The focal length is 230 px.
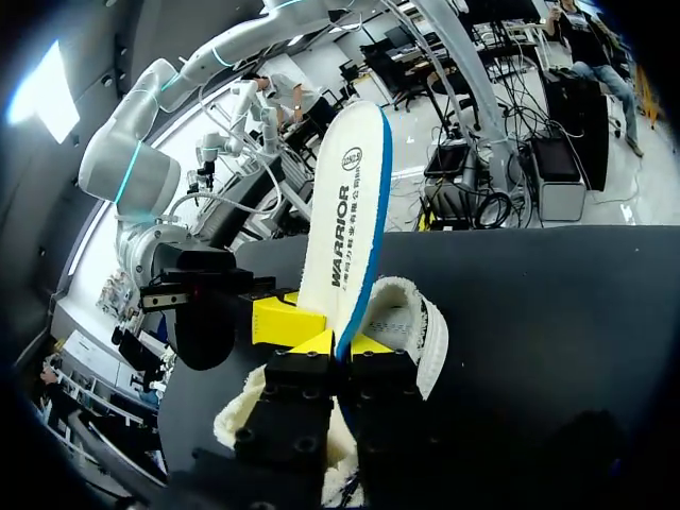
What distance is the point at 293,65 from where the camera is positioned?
432.0cm

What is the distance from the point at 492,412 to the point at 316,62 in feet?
21.362

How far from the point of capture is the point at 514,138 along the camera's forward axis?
27.21 inches

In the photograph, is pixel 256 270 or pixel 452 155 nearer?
pixel 256 270

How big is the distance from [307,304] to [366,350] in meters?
0.047

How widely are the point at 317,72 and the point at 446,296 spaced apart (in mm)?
6281

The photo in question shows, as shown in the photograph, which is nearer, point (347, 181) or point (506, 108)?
point (347, 181)

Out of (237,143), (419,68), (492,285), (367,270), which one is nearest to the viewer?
(367,270)

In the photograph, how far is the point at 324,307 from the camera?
4.66 inches

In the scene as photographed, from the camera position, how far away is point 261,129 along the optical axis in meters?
1.528

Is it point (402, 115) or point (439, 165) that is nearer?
point (439, 165)

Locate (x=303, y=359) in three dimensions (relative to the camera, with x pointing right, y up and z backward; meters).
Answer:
(-0.016, -0.046, -0.085)

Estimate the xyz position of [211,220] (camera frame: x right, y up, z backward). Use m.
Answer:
(-0.715, 0.163, -1.080)

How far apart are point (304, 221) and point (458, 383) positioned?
1812mm

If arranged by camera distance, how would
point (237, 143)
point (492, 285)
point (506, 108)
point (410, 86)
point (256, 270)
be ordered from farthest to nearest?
1. point (410, 86)
2. point (506, 108)
3. point (237, 143)
4. point (256, 270)
5. point (492, 285)

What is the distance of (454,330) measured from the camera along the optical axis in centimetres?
15.5

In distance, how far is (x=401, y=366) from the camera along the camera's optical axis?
0.080 m

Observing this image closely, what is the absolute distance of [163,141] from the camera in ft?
10.198

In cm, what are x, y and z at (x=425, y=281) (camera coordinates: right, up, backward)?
(7.8, -2.9, -20.0)

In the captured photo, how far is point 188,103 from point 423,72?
190.28 inches

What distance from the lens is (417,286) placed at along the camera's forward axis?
203mm

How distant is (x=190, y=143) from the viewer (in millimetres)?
3484

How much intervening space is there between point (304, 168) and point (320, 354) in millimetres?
2105
